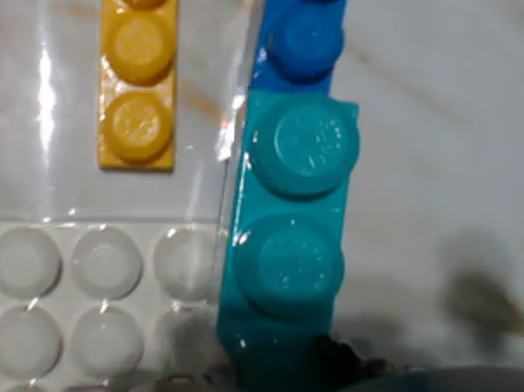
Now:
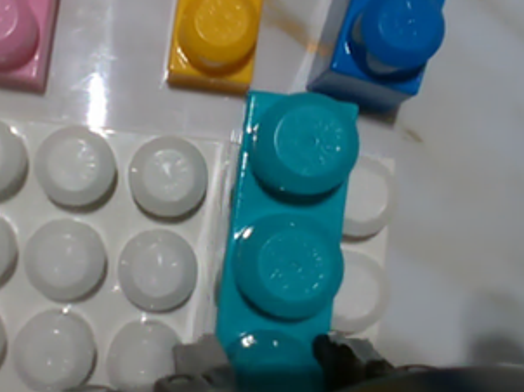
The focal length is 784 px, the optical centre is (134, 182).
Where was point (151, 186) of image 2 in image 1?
[92, 273]
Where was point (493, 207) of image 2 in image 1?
[391, 246]
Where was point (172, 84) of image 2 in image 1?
[106, 169]
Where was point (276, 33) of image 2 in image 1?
[193, 113]
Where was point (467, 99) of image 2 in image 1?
[361, 154]
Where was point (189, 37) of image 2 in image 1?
[111, 138]
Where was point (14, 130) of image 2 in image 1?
out of view
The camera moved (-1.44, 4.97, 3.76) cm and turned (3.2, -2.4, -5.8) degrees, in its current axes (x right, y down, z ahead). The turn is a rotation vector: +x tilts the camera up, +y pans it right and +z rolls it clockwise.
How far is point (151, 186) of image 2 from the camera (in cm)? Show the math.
Same point in image 1: (92, 273)
Lens distortion: small
Without the rotation = (92, 273) rotated by (-3.2, 2.4, 5.8) degrees = (113, 314)
Disparity in y = 314 - 186 = 128 px
Pixels from centre = 314 - 182 = 132 px
Depth = (focal length * move down - pixels from centre * move ahead) / disparity = (784 * 4.97 - 132 * 3.76) / 128 = (3896.48 - 496.32) / 128 = 3400.16 / 128 = 26.6 cm
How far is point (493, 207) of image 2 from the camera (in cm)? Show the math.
Same point in image 1: (391, 246)
Lens distortion: small
Without the rotation = (391, 246) rotated by (-3.2, 2.4, 5.8) degrees = (420, 320)
Disparity in y = 320 - 207 = 113 px
Pixels from centre = 320 - 182 = 138 px
Depth = (focal length * move down - pixels from centre * move ahead) / disparity = (784 * 4.97 - 138 * 3.76) / 113 = (3896.48 - 518.88) / 113 = 3377.6 / 113 = 29.9 cm
